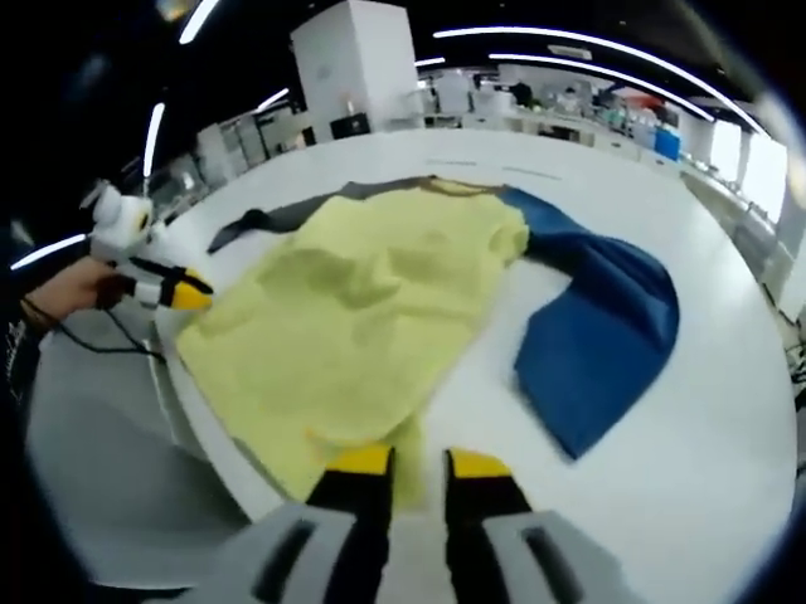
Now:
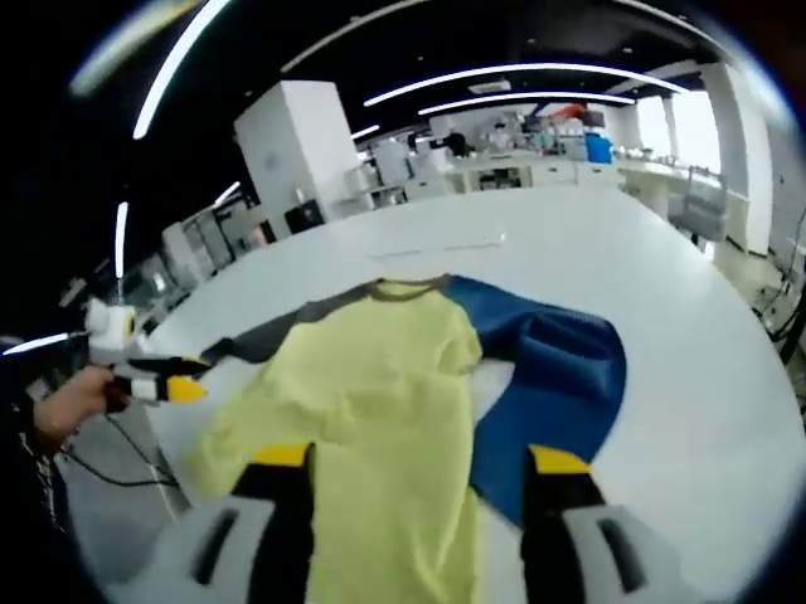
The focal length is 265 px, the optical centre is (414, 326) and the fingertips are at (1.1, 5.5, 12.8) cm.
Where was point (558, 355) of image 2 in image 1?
[623, 278]
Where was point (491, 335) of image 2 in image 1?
[544, 238]
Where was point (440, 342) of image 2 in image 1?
[492, 233]
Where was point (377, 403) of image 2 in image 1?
[415, 273]
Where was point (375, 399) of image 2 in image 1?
[414, 269]
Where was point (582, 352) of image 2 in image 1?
[643, 286]
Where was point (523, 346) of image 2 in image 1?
[589, 257]
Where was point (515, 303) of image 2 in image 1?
[574, 225]
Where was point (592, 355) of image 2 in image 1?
[651, 293]
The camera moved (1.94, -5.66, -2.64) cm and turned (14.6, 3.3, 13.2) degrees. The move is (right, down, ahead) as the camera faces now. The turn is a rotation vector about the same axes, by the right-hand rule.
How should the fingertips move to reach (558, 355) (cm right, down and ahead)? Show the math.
In image 1: (623, 278)
Lens distortion: too large to triangulate
Estimated depth ~ 20.2 cm
Right of the camera ~ 12.3 cm
Down from the camera ~ 2.5 cm
From the fingertips = (right, down, depth) - fingertips = (12.3, 2.5, 20.2) - (1.1, 5.5, 12.8) = (11.2, -3.0, 7.4) cm
If I closed now, would that point be between the fingertips? no
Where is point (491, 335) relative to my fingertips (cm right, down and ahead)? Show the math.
In image 1: (544, 238)
Lens distortion: too large to triangulate
Estimated depth ~ 25.1 cm
Right of the camera ~ 7.5 cm
Down from the camera ~ 0.9 cm
From the fingertips = (right, down, depth) - fingertips = (7.5, 0.9, 25.1) - (1.1, 5.5, 12.8) = (6.4, -4.6, 12.3) cm
If I closed now, would that point be between the fingertips? no
